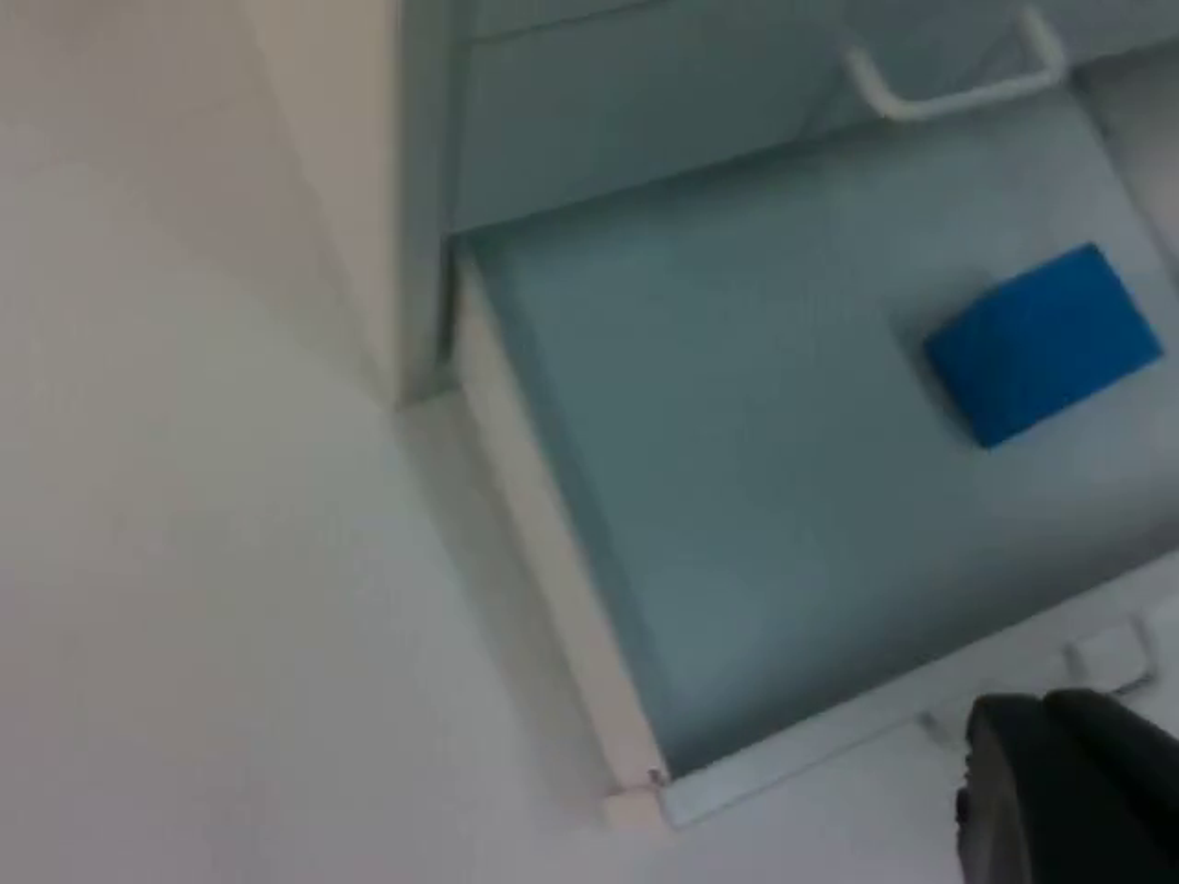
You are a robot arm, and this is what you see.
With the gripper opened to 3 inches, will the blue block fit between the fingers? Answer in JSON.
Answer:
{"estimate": true}
